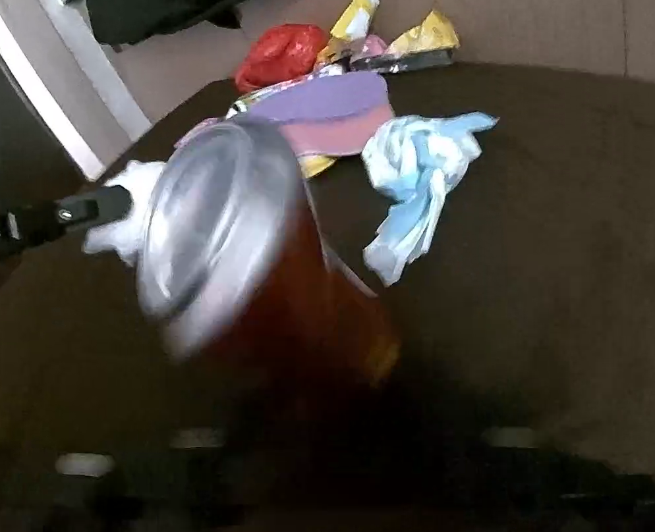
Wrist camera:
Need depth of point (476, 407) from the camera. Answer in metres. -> It's about 0.134 metres away.
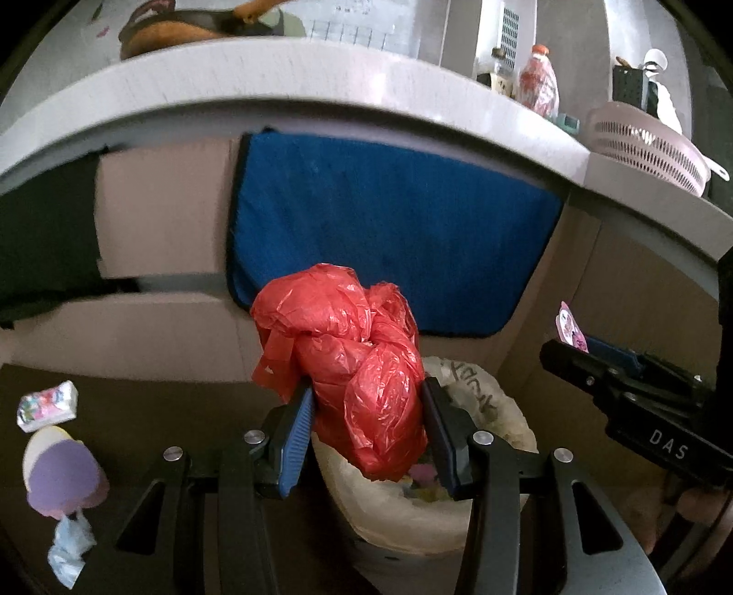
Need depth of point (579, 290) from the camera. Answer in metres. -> It's about 0.303 metres away.
